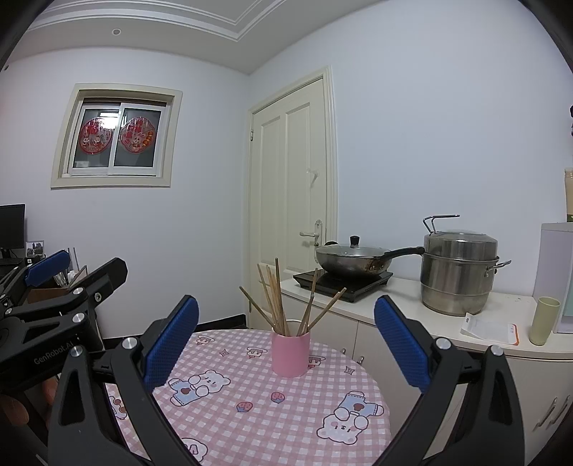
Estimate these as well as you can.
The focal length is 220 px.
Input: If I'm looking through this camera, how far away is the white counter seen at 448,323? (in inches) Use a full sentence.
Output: The white counter seen at 448,323 appears at a camera distance of 17.7 inches.
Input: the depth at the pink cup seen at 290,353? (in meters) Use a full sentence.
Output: Relative to the camera, the pink cup seen at 290,353 sits at a depth of 0.396 meters.
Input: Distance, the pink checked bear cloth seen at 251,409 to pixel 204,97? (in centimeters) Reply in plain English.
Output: Straight-line distance, the pink checked bear cloth seen at 251,409 to pixel 204,97: 215.1 centimeters.
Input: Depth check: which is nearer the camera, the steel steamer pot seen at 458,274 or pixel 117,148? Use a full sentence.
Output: Comparing the steel steamer pot seen at 458,274 and pixel 117,148, the smaller distance from the camera belongs to the steel steamer pot seen at 458,274.
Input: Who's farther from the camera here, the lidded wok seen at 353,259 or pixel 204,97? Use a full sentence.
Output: When the lidded wok seen at 353,259 and pixel 204,97 are compared by camera distance, the farther is pixel 204,97.
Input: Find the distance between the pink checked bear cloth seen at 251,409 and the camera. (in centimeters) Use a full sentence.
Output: Relative to the camera, the pink checked bear cloth seen at 251,409 sits at a depth of 30.0 centimeters.
